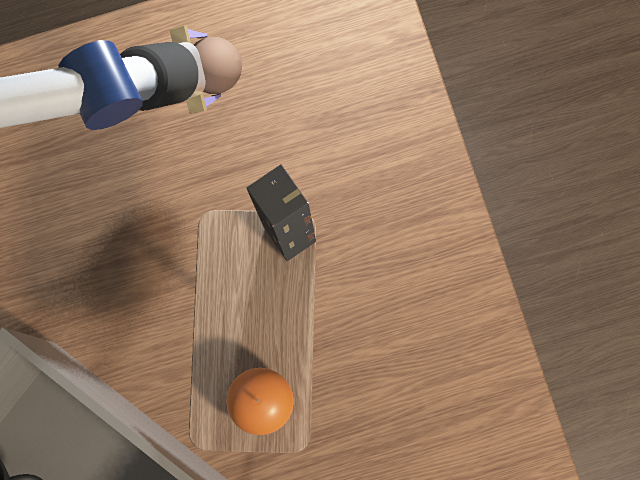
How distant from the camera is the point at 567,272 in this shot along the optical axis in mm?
2182

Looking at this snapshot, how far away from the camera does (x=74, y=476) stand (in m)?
1.42

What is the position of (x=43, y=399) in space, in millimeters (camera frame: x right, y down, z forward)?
(-354, 204, 1435)

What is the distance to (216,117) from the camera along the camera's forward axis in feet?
4.90

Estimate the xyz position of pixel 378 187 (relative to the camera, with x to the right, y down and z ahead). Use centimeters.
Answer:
(7.7, -6.9, 147.1)

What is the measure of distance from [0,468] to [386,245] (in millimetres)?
551

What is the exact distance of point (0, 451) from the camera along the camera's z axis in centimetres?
142.5

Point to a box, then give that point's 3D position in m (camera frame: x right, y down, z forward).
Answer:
(283,212), at (-0.032, -0.024, 0.990)

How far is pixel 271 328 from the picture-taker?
3.866ft

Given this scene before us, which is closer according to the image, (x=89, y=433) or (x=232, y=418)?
(x=232, y=418)

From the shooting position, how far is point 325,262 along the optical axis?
57.35 inches

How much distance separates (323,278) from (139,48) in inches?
16.88

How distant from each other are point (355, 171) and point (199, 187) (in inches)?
8.13

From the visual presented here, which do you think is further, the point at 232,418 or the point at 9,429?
the point at 9,429

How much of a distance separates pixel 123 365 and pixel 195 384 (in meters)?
0.30

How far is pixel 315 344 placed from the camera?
4.722ft

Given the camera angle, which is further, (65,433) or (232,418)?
(65,433)

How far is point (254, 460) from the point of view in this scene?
55.79 inches
